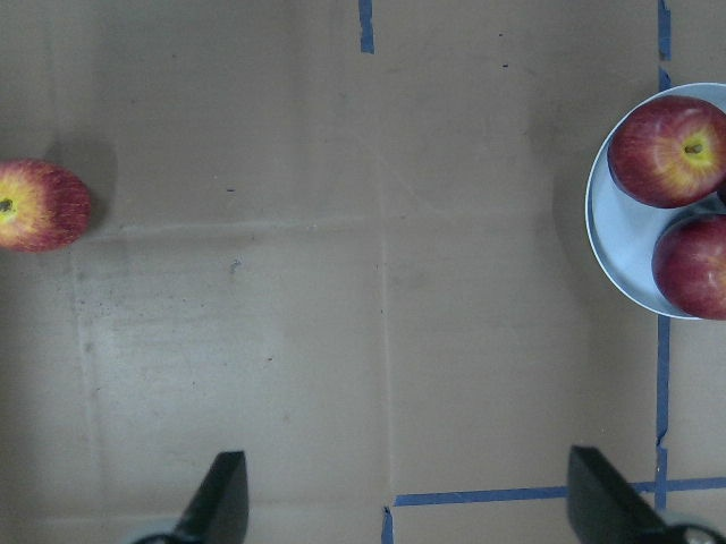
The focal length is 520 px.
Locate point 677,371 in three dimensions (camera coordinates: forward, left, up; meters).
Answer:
(0.437, -0.257, -0.086)

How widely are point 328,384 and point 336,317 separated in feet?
0.186

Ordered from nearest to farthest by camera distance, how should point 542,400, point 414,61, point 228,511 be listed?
point 228,511, point 414,61, point 542,400

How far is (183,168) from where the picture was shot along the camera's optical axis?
1.370 ft

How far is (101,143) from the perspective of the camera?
0.415 metres

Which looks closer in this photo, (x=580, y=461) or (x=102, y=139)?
(x=580, y=461)

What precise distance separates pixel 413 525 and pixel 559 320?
0.214m

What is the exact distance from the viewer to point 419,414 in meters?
0.439

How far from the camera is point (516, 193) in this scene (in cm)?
42.2

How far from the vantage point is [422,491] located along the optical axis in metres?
0.445

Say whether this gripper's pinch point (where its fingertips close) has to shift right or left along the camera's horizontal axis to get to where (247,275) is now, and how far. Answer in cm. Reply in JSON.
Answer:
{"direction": "left", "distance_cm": 11.0}

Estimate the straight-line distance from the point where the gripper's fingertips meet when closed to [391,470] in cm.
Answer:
30.5

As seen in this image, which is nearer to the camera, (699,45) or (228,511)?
(228,511)

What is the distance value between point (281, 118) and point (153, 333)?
0.204 metres

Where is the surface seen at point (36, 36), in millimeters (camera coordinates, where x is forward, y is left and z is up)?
(406, 260, 181)

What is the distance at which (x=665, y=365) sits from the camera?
437mm

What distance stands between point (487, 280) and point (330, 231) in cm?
13.4

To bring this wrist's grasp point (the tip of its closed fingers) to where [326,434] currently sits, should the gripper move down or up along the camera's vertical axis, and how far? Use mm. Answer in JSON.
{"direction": "down", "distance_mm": 80}

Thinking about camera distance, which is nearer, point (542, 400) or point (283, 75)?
point (283, 75)

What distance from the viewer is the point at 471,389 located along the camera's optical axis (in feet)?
1.435

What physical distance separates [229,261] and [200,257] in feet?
0.078

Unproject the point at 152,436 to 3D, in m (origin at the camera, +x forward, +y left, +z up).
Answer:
(0.438, 0.182, -0.141)

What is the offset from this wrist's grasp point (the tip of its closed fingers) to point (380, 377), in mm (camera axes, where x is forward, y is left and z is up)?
(276, 2, -31)

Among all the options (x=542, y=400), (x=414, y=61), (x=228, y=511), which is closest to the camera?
(x=228, y=511)

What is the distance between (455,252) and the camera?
0.426 metres

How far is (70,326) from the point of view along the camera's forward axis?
42.8 cm

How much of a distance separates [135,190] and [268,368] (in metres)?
0.179
